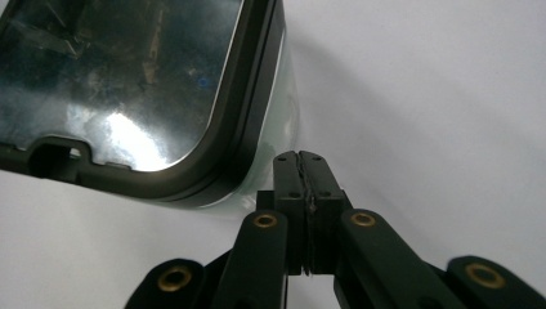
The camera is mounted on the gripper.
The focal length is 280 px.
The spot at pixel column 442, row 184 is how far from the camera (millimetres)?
That's 129 millimeters.
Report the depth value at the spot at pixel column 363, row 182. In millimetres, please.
It's roughly 135 millimeters from the lens.
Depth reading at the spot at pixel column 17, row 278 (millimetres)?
The spot at pixel column 17, row 278 sits about 147 millimeters away.
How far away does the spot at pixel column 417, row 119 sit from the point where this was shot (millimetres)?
139 millimeters, roughly.
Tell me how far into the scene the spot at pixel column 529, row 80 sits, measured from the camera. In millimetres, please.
It's about 136 millimeters away.
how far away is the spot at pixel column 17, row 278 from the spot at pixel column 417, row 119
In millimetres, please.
Approximately 224 millimeters.
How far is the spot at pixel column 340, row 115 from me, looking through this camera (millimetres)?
That's 146 millimeters.
